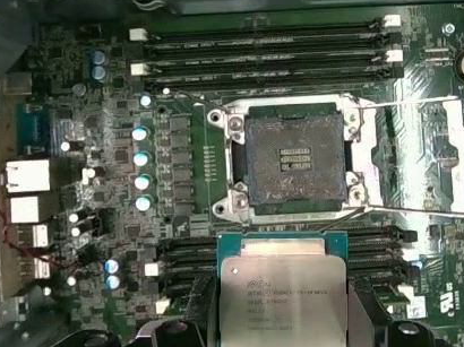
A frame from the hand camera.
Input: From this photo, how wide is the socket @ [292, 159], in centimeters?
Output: approx. 5.8 cm
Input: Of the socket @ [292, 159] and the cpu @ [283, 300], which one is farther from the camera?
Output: the socket
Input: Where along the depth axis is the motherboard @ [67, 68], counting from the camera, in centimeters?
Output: approx. 27.3 cm
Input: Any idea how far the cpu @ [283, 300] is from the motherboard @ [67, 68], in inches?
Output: approx. 7.7 in
